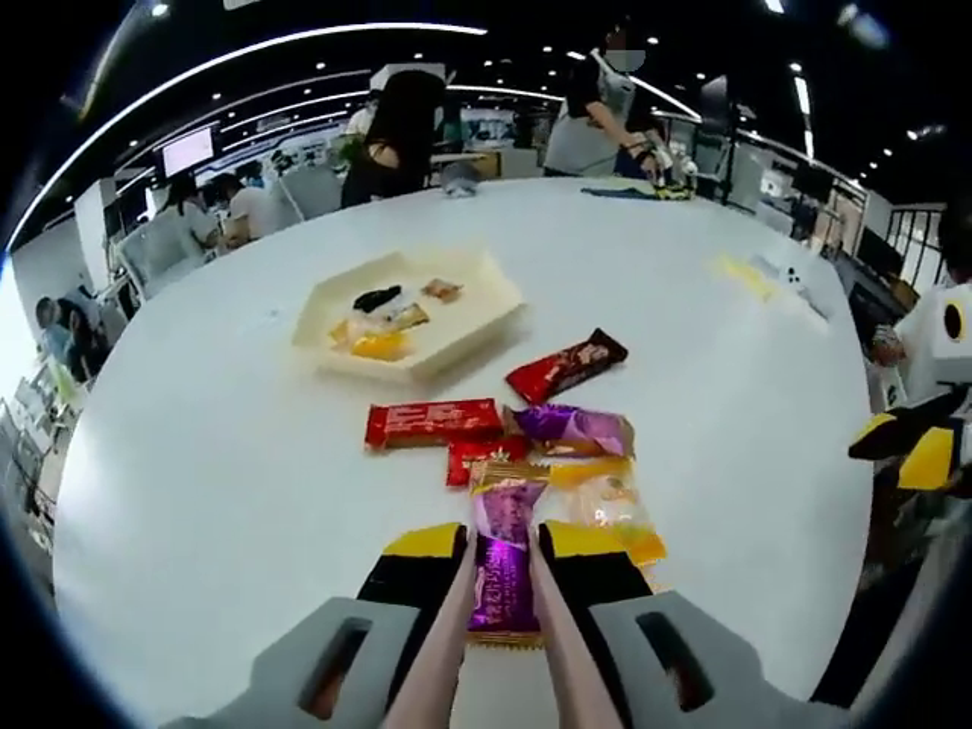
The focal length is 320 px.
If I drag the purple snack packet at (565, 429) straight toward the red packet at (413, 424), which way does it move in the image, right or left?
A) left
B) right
A
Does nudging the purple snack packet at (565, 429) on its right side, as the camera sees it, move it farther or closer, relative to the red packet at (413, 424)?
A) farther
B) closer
B
